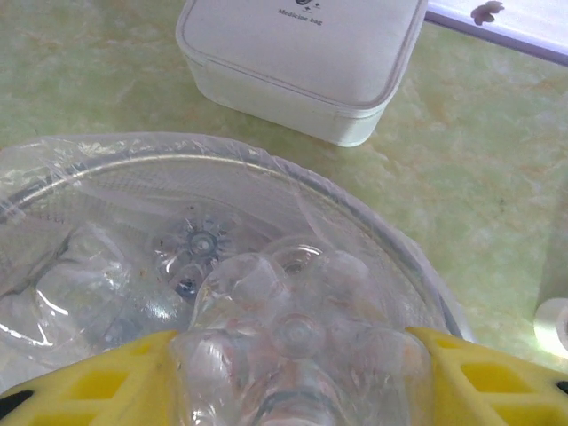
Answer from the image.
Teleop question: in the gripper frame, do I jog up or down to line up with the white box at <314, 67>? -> Up.
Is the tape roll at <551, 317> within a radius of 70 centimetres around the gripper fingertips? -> Yes.
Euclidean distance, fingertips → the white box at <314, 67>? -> 34.4 centimetres.
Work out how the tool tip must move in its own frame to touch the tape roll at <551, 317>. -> 30.0 centimetres to the right, 19.9 centimetres down, 23.6 centimetres forward.
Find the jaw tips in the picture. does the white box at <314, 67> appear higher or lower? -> Higher.
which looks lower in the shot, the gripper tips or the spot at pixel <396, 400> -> The spot at pixel <396, 400>.
